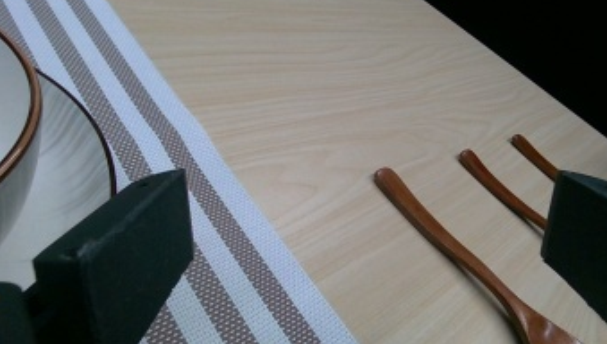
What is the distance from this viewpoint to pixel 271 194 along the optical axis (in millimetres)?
213

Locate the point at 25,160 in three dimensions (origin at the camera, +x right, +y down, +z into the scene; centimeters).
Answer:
(-6.7, -0.3, 9.9)

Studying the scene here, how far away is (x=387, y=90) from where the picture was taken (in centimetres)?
34.4

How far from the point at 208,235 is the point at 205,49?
0.16 metres

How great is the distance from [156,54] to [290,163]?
120mm

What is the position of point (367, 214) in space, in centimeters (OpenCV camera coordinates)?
(3.8, 2.5, 22.8)

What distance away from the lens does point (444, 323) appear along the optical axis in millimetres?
192

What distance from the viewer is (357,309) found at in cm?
18.2

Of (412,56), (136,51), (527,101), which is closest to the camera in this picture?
(136,51)

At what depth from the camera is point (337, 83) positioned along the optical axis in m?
0.32

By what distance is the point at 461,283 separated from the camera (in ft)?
0.70

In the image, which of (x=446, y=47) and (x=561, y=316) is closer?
(x=561, y=316)

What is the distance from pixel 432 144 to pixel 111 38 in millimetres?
243

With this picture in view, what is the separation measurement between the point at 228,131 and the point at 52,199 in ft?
0.34

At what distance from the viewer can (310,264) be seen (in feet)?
0.63

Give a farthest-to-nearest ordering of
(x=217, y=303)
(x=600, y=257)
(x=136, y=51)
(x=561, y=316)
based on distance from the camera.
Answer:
(x=136, y=51), (x=561, y=316), (x=217, y=303), (x=600, y=257)

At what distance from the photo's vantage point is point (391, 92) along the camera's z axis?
0.34m

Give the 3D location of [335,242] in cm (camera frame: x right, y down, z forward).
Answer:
(1.7, 3.7, 20.5)

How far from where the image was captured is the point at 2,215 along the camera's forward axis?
9.9cm

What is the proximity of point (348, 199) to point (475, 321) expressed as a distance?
9.4 cm

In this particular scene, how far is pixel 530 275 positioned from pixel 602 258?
0.626 ft

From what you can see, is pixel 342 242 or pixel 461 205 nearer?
pixel 342 242

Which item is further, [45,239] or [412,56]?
[412,56]
